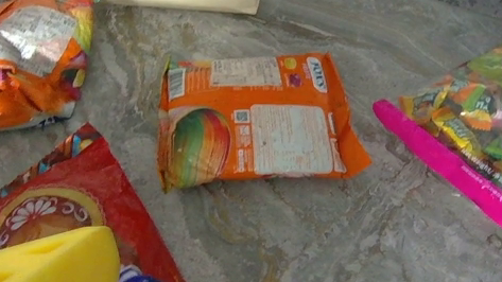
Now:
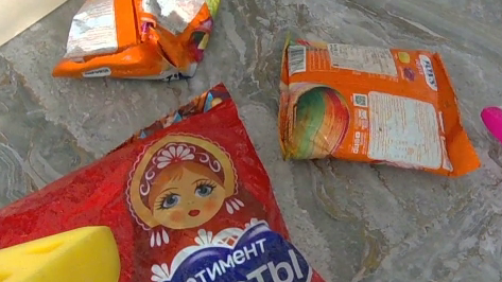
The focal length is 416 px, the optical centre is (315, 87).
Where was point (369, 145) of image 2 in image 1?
[255, 161]
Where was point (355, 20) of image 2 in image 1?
[243, 32]
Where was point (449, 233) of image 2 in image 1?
[349, 235]
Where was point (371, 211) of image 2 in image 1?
[268, 227]
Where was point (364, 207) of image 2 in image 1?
[260, 224]
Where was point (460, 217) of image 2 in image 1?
[359, 217]
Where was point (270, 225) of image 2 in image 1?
[142, 268]
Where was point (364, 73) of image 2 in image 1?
[246, 87]
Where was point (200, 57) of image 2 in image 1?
[77, 96]
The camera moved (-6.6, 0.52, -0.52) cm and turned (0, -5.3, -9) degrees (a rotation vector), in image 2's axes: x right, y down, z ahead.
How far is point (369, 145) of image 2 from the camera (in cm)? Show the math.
In image 1: (255, 161)
Lens distortion: small
With the camera's turn undone = (255, 161) rotated by (0, 5.3, 9) degrees = (283, 153)
Parallax in x = 283 - 369 = -86 px
Pixels from centre = 283 - 315 = -32 px
Depth = (focal length * move right - pixels from centre * move ahead) / parallax = (416 * (-6.6) - (-32) * (-0.52)) / (-86) = (-2745.6 - 16.64) / (-86) = -2762.24 / (-86) = 32.1 cm
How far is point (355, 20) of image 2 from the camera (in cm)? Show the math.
In image 1: (243, 32)
Lens distortion: small
With the camera's turn undone = (243, 32) rotated by (0, 5.3, 9) degrees = (291, 25)
Parallax in x = 291 - 355 = -64 px
Pixels from centre = 291 - 315 = -24 px
Depth = (focal length * move right - pixels from centre * move ahead) / parallax = (416 * (-6.6) - (-24) * (-0.52)) / (-64) = (-2745.6 - 12.48) / (-64) = -2758.08 / (-64) = 43.1 cm
